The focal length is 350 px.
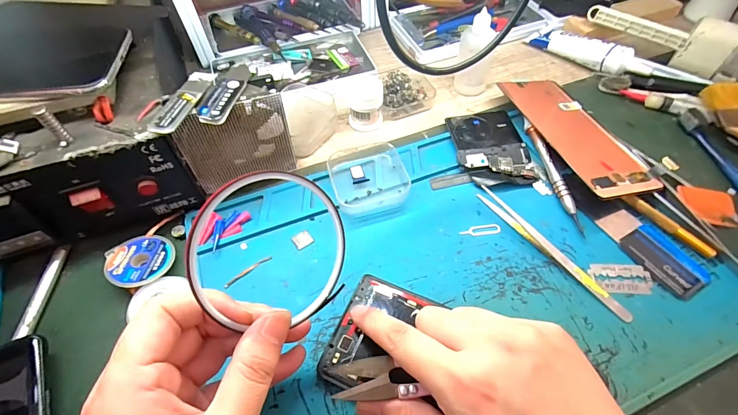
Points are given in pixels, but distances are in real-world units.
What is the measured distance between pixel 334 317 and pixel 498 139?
0.218 meters

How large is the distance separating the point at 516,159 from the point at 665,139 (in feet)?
0.491

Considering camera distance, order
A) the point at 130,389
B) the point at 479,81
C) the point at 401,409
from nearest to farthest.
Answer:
1. the point at 130,389
2. the point at 401,409
3. the point at 479,81

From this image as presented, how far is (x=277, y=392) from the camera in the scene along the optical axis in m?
0.220

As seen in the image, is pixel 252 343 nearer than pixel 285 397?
Yes

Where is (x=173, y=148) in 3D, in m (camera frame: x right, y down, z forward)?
(-0.138, -0.042, 0.250)

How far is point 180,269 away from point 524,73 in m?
0.403

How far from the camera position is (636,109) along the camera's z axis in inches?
14.20

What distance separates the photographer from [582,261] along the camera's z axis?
26.6 cm

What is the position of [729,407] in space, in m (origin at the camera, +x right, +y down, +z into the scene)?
(0.214, 0.119, 0.210)

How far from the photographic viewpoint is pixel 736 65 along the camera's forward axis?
14.01 inches

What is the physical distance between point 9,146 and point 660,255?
44.9cm

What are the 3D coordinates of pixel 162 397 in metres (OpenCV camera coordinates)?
(-0.085, 0.078, 0.145)

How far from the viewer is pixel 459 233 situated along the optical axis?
0.281 metres

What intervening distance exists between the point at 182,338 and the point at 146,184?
133mm

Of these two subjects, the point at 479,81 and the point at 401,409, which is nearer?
the point at 401,409

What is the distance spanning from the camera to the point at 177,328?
164 millimetres

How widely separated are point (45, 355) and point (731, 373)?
43.3cm

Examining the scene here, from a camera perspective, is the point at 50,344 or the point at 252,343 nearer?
the point at 252,343

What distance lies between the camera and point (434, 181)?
31.2cm

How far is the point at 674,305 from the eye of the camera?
243mm

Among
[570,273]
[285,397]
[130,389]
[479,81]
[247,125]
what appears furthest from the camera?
[479,81]

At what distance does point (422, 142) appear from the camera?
33.7 centimetres
